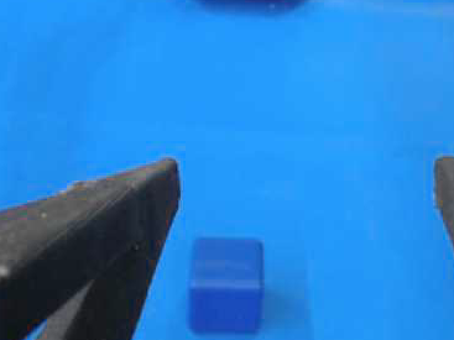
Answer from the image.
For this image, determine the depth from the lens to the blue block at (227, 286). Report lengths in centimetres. Estimated at 41 centimetres.
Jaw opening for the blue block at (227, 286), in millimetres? I'd estimate 37 millimetres.
